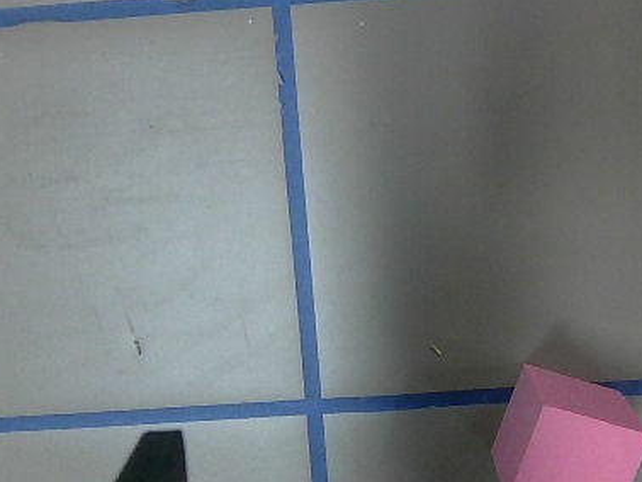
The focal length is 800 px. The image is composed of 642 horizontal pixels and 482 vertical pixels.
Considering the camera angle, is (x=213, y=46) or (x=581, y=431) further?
(x=213, y=46)

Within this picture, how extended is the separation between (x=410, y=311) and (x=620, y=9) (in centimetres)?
20.0

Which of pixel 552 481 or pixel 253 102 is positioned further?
pixel 253 102

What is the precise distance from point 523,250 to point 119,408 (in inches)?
10.09

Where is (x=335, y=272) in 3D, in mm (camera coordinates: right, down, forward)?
(8, 18, 455)

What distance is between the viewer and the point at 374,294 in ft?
1.496

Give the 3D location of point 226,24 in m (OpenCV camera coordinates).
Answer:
(-0.050, -0.116, 0.433)

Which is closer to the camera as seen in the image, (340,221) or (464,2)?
(464,2)

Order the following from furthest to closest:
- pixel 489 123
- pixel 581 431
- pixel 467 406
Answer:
pixel 467 406 > pixel 489 123 > pixel 581 431

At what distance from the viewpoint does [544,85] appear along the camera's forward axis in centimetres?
42.5

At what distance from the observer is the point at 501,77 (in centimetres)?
42.6

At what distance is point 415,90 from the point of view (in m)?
0.432

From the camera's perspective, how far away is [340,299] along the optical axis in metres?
0.458

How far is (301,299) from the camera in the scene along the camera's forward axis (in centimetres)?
46.0

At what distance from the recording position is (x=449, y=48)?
426mm

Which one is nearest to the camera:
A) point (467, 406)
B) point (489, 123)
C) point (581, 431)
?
point (581, 431)

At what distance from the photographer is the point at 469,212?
0.442m

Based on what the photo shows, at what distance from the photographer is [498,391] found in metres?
0.461

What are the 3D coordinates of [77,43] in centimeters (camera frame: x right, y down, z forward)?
(-13.2, -10.7, 44.1)

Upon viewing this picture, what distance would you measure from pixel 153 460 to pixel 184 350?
1.134 ft

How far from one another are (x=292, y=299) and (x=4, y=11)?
222 mm

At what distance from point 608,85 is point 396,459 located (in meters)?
0.248

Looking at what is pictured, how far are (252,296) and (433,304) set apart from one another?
105 millimetres
